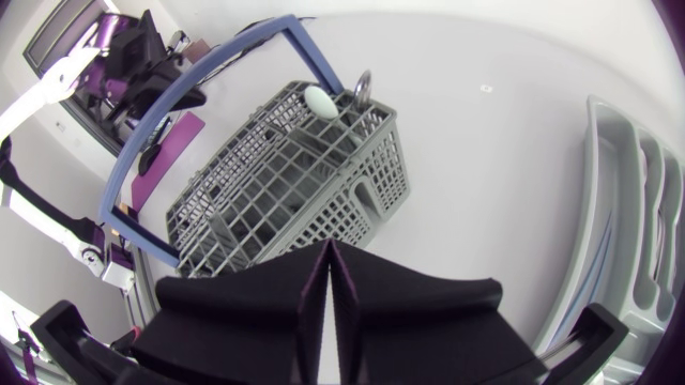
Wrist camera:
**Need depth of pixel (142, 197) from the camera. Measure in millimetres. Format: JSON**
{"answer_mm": 549}

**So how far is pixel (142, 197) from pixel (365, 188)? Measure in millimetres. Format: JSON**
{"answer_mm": 674}

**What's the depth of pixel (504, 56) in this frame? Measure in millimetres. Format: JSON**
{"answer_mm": 321}

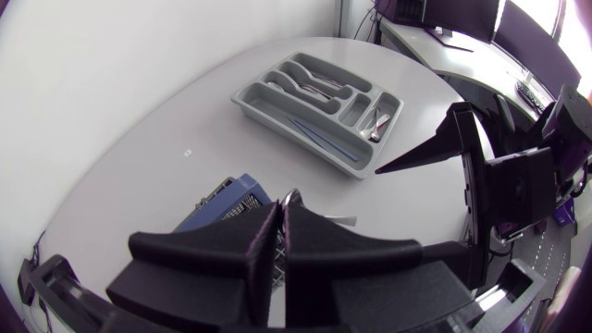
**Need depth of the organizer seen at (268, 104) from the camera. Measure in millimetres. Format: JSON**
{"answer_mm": 541}

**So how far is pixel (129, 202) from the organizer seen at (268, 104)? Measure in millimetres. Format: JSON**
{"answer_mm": 438}

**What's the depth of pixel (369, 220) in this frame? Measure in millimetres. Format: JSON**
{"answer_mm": 353}

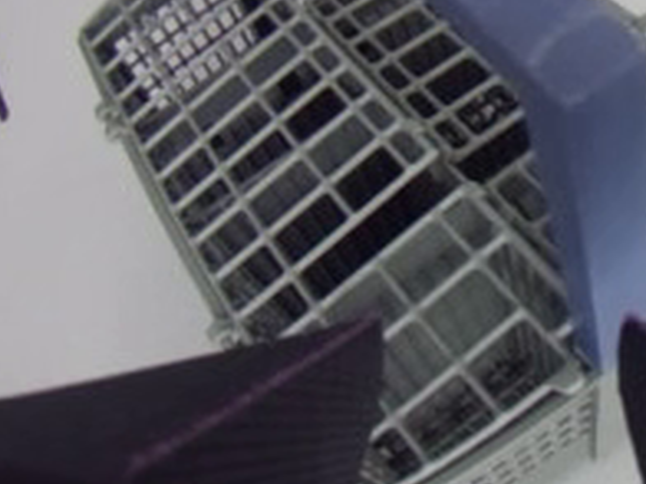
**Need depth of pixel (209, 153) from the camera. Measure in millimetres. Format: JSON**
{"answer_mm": 227}

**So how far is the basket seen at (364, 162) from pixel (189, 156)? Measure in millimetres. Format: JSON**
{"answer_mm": 60}

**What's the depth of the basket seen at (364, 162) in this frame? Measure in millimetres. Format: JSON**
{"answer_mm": 202}

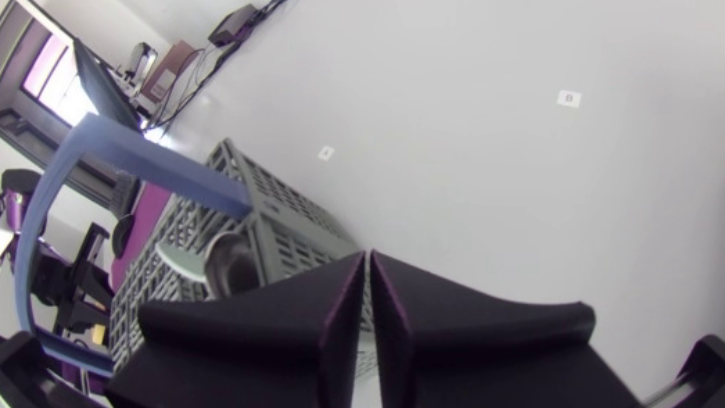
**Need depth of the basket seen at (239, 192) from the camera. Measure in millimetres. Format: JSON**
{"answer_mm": 161}

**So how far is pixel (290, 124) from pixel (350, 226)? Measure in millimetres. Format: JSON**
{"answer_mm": 194}

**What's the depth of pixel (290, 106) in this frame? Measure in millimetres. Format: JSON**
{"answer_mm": 411}

